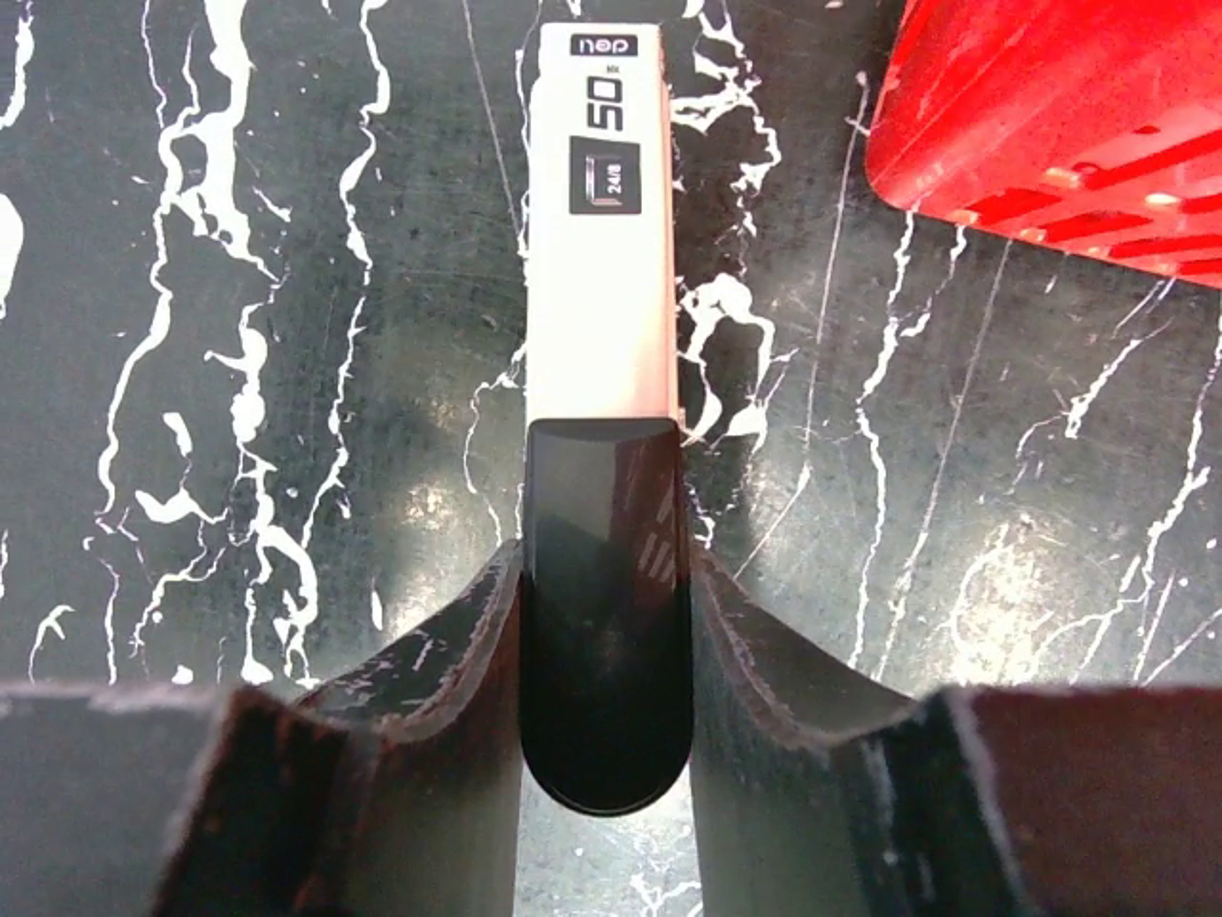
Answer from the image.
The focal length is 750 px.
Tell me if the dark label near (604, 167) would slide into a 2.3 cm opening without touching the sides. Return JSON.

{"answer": true}

